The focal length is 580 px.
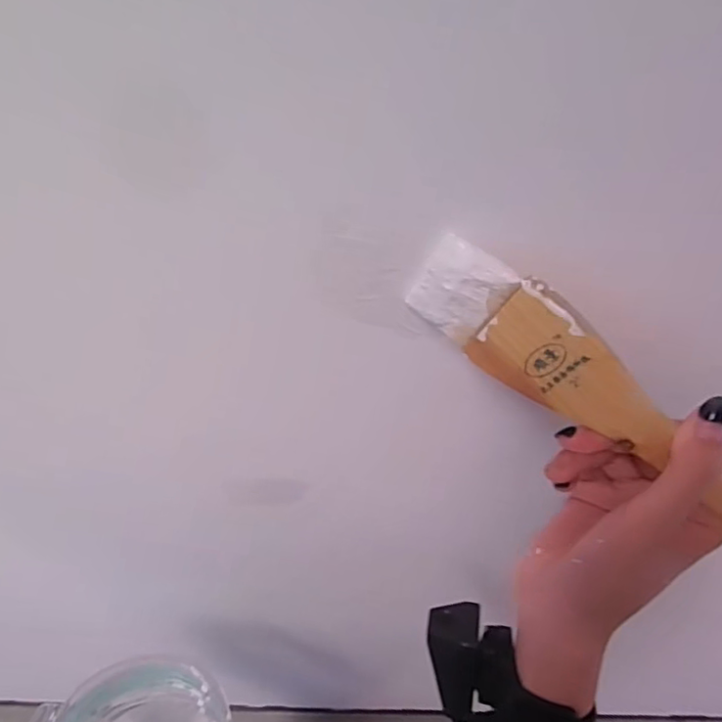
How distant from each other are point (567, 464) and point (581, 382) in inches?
1.49

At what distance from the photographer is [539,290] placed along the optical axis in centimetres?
23.6

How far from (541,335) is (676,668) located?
1487mm

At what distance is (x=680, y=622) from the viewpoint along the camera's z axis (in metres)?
1.383

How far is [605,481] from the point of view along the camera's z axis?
295 mm

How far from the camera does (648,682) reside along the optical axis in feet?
4.325

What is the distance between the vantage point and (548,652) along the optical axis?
0.271 m

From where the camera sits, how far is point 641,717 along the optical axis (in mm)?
1274

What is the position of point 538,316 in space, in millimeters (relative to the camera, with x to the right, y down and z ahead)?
(70, -15, 241)

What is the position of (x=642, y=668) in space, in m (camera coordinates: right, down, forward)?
(0.679, 0.745, 1.340)

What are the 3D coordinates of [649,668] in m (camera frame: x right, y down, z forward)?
(0.696, 0.745, 1.340)

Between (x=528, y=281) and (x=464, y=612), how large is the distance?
195mm

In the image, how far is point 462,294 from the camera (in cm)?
25.0

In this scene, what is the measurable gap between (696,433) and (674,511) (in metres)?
0.032

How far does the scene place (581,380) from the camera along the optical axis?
25.0 centimetres

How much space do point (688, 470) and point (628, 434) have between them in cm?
2.8

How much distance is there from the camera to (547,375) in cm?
25.6

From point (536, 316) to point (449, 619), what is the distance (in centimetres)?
18.1
